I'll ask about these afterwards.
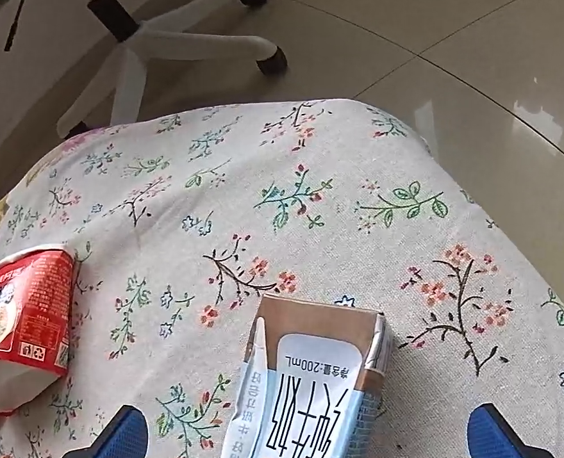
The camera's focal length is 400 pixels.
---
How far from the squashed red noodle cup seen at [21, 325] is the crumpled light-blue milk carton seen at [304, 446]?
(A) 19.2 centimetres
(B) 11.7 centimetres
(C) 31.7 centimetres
A
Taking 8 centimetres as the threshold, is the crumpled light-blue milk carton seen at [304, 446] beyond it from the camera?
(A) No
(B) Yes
B
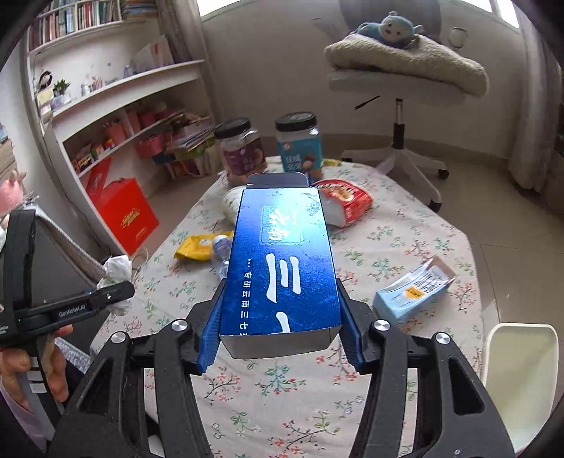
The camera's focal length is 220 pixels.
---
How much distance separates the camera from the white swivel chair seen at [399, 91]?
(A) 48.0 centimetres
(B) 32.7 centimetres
A
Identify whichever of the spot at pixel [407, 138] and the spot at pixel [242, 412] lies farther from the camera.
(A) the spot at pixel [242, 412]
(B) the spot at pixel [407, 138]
B
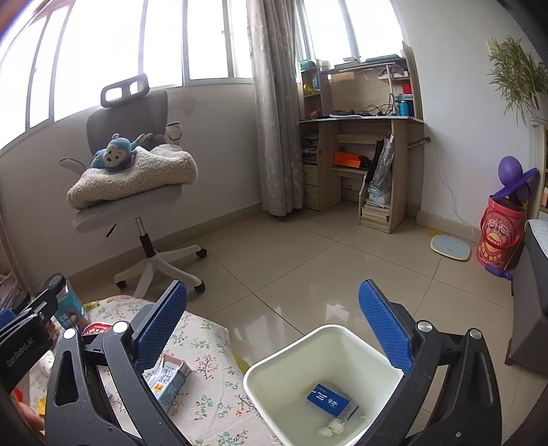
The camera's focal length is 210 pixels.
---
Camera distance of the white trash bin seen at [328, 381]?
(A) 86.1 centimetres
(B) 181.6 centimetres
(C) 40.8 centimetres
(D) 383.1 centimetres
C
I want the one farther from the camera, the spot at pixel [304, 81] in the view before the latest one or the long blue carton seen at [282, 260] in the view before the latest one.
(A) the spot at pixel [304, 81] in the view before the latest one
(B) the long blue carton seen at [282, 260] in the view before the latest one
A
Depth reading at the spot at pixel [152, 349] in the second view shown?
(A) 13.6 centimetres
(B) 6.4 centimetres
B
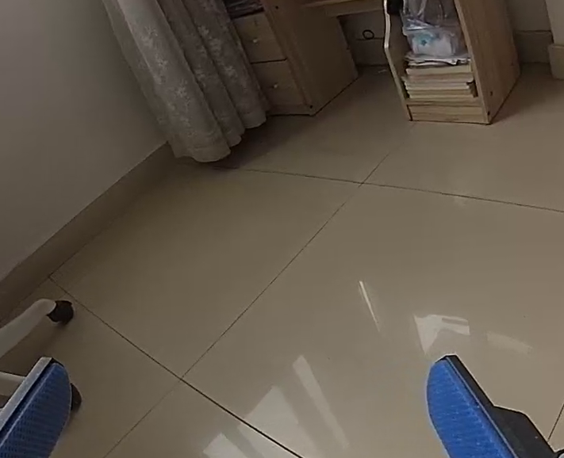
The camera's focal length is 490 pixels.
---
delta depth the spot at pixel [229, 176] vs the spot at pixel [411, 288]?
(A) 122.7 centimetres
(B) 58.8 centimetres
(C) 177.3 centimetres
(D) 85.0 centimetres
B
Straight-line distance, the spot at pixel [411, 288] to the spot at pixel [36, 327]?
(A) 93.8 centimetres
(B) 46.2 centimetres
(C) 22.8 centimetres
A
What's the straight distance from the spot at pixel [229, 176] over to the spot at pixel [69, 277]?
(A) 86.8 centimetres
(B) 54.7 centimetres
B
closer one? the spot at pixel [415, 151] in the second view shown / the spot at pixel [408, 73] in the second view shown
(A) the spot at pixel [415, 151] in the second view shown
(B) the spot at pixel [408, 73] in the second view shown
B
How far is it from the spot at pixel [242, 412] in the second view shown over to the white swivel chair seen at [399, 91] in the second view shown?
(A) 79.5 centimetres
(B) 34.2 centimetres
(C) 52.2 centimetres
A
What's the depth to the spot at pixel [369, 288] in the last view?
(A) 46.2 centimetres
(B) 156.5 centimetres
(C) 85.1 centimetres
C
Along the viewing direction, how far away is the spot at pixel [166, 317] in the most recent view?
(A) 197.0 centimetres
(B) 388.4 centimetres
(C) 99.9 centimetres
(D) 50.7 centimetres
C
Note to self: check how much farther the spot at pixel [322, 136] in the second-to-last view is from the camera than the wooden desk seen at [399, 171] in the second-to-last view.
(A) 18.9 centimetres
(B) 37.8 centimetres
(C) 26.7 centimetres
B
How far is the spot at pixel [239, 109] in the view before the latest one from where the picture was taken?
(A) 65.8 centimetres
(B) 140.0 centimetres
B
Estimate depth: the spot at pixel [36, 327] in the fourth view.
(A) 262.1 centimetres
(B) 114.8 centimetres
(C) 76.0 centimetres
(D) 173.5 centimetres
B
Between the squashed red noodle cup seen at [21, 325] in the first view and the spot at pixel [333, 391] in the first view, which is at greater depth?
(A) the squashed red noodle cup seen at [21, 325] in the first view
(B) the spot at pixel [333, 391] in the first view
A
